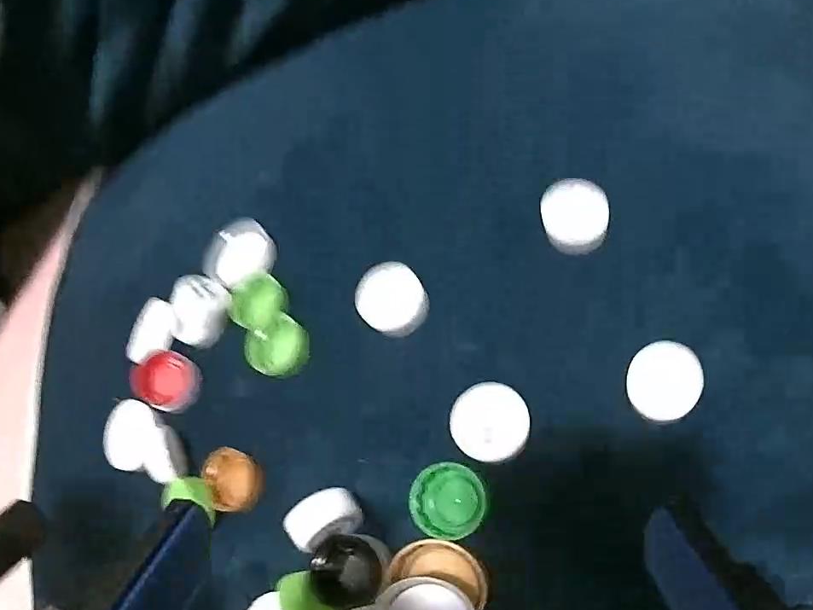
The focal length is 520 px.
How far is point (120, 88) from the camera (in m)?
0.304
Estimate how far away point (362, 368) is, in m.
0.239
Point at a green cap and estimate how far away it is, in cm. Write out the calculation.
Pixel: (446, 499)
Edges: (409, 501), (487, 501)
Apparent size = 487 − 409 = 78 px
True size ≈ 3.0 cm
Depth = focal length × true size ÷ apparent size = 520 × 3.0 ÷ 78 = 20.0 cm
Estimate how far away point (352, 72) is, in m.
0.300
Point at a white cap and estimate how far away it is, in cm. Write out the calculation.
Pixel: (489, 418)
Edges: (489, 382), (489, 462)
Apparent size = 462 − 382 = 80 px
True size ≈ 3.2 cm
Depth = focal length × true size ÷ apparent size = 520 × 3.2 ÷ 80 = 20.8 cm
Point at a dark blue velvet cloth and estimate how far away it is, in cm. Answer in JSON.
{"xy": [782, 102], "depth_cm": 20.6}
